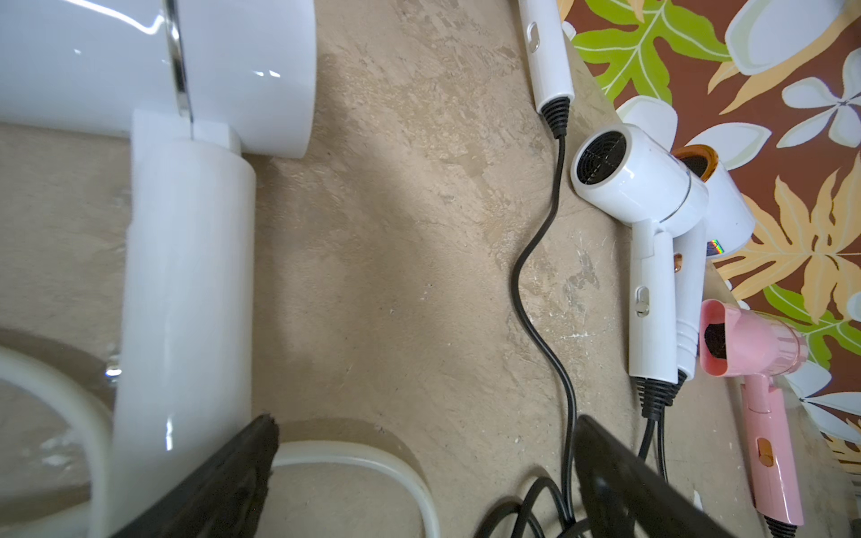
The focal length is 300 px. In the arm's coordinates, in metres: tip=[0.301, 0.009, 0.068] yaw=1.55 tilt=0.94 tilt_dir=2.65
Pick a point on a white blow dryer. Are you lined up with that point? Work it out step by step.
White blow dryer: at (629, 178)
Going straight down, the gripper lands at: (363, 415)
Error right in the image ≈ 0.195 m
Error up in the image ≈ 0.157 m
Image right, in the arm's axes = (cos(yaw), sin(yaw)) = (cos(1.55), sin(1.55)) = (0.021, 1.000)
Image up, in the arm's axes = (-sin(yaw), cos(yaw)) = (-1.000, 0.021)
Move = error right × image right + error up × image up = 0.195 × (0.021, 1.000) + 0.157 × (-1.000, 0.021) = (-0.153, 0.198) m
Target = tip + move = (0.301, 0.009) + (-0.153, 0.198) = (0.148, 0.207) m
Length of the move = √((-0.153)² + 0.198²) = 0.250 m
Lined up (within 0.02 m)? 0.250 ≥ 0.02, so no
